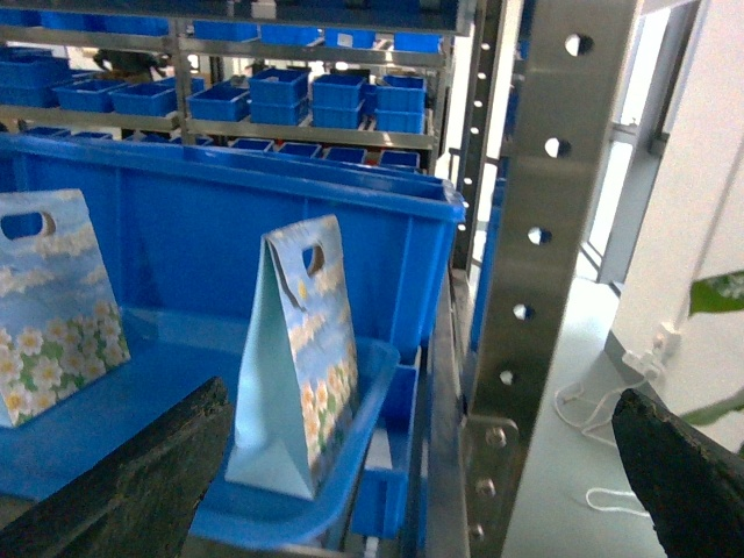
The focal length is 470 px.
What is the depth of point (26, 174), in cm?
46.3
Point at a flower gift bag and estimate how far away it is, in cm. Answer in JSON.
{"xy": [61, 322], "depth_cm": 35.2}
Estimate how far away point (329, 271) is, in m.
0.328
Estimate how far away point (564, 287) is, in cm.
27.9
